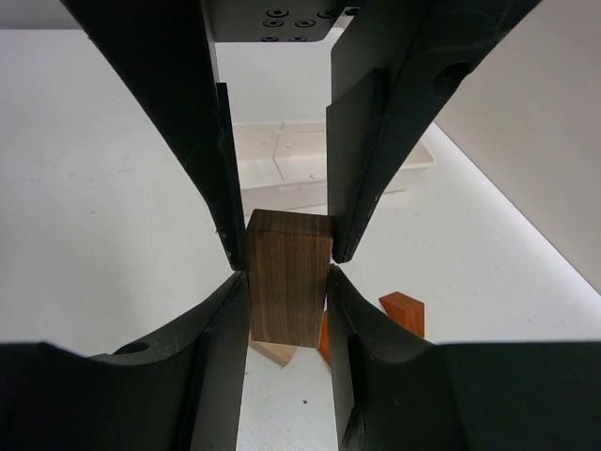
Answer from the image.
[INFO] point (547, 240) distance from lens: 57.3 centimetres
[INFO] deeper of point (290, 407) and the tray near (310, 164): the tray near (310, 164)
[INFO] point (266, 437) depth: 30.3 centimetres
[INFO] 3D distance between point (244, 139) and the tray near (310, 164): 10.2 centimetres
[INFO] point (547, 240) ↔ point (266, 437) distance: 51.5 centimetres
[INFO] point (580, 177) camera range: 51.0 centimetres
